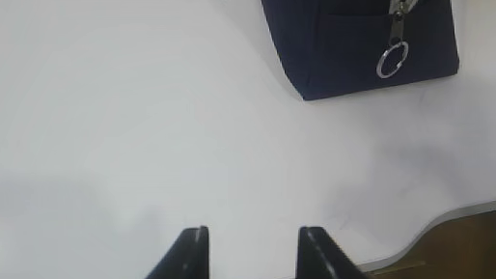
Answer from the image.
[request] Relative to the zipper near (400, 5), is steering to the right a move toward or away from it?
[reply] toward
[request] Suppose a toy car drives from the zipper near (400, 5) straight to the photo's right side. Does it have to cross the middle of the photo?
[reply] no
